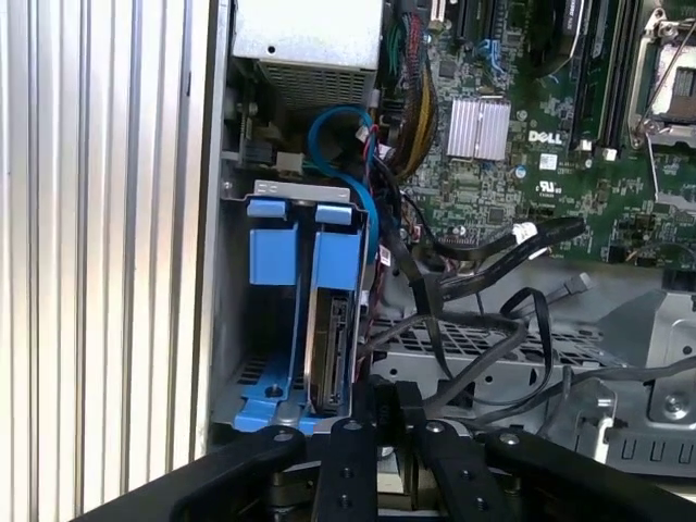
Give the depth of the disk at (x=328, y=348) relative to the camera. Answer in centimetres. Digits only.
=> 21.3
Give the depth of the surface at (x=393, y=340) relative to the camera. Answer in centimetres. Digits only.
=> 29.2
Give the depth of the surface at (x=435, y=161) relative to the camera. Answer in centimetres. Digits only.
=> 32.7
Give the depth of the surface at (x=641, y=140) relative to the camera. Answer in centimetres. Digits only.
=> 32.6
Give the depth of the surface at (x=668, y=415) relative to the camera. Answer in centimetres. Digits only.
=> 27.3
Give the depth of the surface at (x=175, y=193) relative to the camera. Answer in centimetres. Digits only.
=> 35.2
